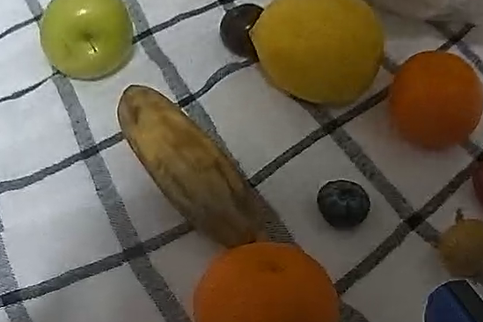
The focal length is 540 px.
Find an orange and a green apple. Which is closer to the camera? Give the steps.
Orange: pixel (265, 301), depth ≈ 15.9 cm
Green apple: pixel (84, 31), depth ≈ 25.8 cm
Comparison: 15.9 < 25.8
Closer: orange
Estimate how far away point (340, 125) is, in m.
0.253
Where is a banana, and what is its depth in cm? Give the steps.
Position in the image: (187, 165)
Opposite edges: (163, 192), (215, 143)
Size in pixels = sqrt((215 - 163)^2 + (192 - 143)^2) = 71 px
Actual size ≈ 2.9 cm
Depth = focal length * actual size / size in pixels = 540 * 2.9 / 71 = 22.1 cm
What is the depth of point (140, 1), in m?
0.329
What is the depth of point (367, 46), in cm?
23.1
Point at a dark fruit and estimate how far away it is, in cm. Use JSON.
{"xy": [343, 201], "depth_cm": 20.9}
